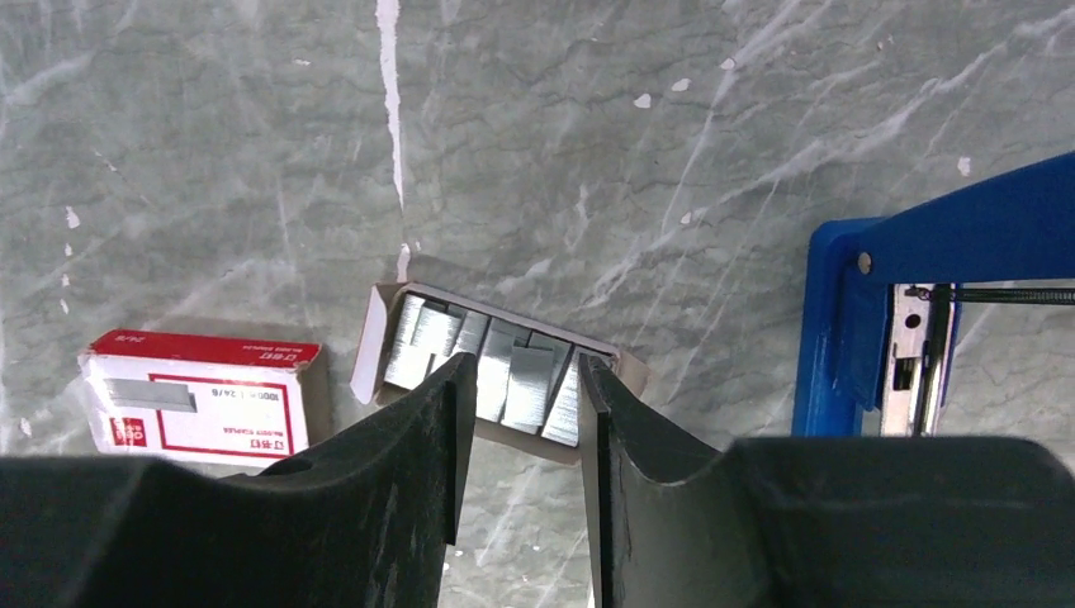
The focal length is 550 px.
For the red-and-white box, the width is 0.040 meters.
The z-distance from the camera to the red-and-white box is 0.167 meters.
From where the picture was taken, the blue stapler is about 0.130 meters away.
